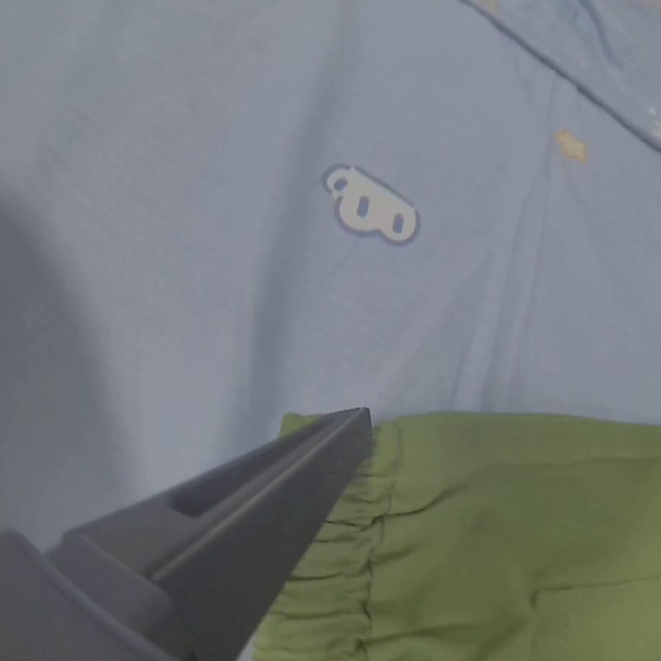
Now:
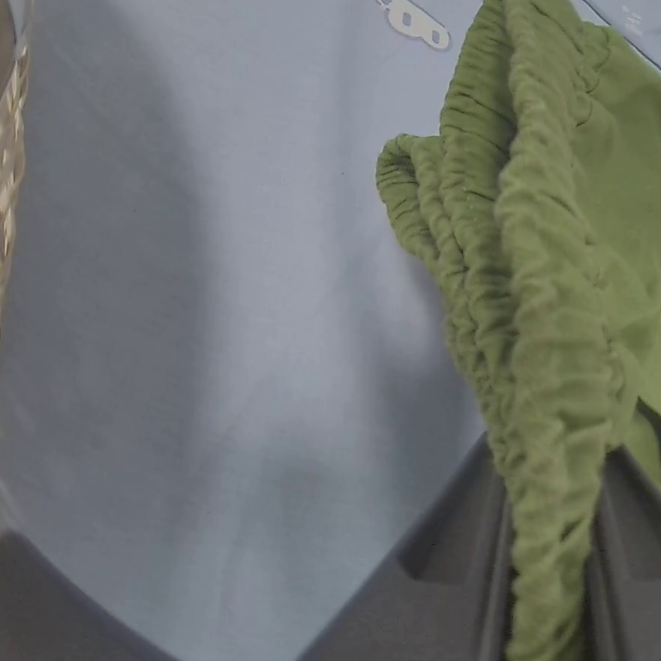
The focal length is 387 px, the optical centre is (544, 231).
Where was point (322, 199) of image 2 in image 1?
hidden
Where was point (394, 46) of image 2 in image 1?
[342, 252]
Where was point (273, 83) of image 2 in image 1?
[197, 336]
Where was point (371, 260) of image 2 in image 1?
hidden
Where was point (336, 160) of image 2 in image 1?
[263, 426]
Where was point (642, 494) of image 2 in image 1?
on the gripper
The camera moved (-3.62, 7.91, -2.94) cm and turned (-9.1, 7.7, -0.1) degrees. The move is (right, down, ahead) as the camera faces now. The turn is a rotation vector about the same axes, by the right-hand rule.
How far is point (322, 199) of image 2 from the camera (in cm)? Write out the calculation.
In image 1: hidden, so can't triangulate
Estimated depth ≈ 12.5 cm
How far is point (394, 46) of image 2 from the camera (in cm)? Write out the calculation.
In image 1: (342, 252)
Lens distortion: too large to triangulate
Estimated depth ≈ 17.9 cm
